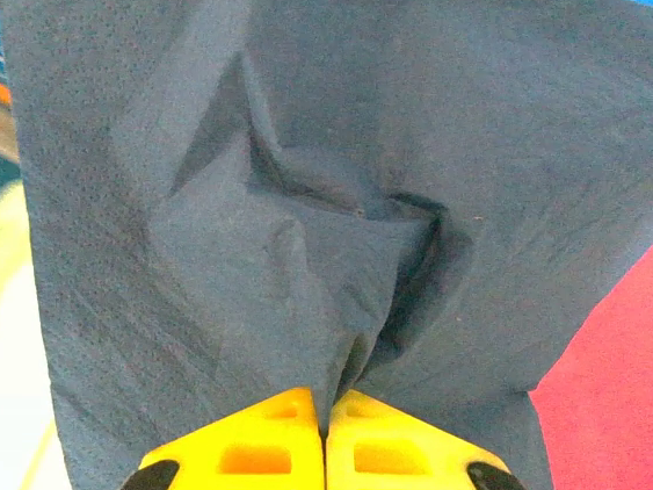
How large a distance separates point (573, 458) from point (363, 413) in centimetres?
28.7

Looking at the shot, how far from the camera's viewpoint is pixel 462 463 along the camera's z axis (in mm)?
63

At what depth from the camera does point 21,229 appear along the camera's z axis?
1.566 ft

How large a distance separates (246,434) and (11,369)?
77.2 cm

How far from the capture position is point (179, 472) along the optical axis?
60 mm

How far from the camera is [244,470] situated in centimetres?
7.0

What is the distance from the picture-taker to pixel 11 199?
51.6 cm

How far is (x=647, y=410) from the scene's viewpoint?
28.9cm

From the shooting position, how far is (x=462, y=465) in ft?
0.207

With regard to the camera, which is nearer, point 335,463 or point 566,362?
point 335,463

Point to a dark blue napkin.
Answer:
[331,201]

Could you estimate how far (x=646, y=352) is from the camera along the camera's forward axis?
301mm

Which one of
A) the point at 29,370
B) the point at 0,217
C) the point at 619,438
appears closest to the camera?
the point at 619,438

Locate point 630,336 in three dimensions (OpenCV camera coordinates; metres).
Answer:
(0.205, 0.061, 0.308)

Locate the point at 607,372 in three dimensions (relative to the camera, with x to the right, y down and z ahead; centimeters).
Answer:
(18.8, 8.5, 30.7)

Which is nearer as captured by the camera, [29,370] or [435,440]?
[435,440]

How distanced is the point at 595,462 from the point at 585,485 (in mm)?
16

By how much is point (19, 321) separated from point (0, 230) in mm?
102
